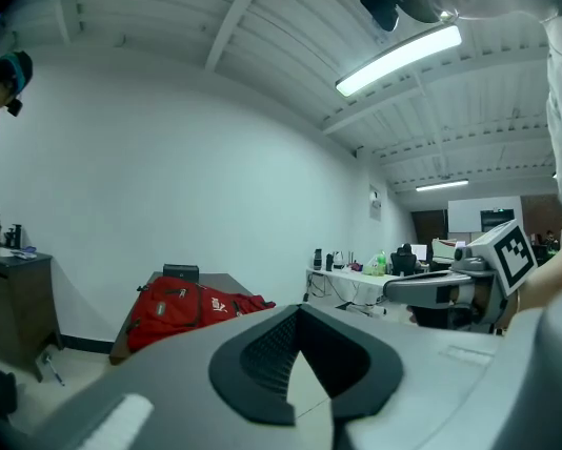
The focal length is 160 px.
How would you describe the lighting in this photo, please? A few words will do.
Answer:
Cool, bright light from ceiling fixtures
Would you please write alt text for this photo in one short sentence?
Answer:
A wide-angle view past a gripper's dark jaws shows a red backpack on a table in a white-walled workspace.
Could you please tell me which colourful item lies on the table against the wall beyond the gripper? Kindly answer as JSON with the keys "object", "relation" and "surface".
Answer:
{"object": "red backpack", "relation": "on", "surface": "table"}
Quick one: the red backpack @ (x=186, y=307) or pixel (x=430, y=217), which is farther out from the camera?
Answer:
Pixel (x=430, y=217) sits farther back.
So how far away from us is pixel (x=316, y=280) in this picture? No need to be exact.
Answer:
The depth is 1.8 meters.
